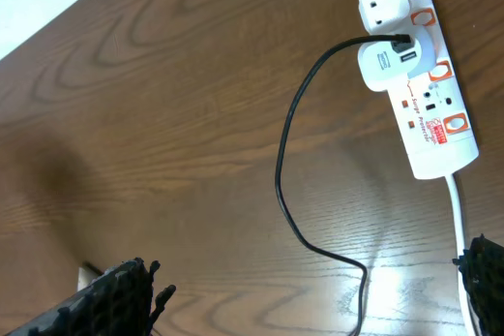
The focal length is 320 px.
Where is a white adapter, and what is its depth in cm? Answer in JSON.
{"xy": [407, 70], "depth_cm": 28.6}
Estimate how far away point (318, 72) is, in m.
0.378
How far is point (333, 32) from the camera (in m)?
0.364
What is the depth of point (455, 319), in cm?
35.4
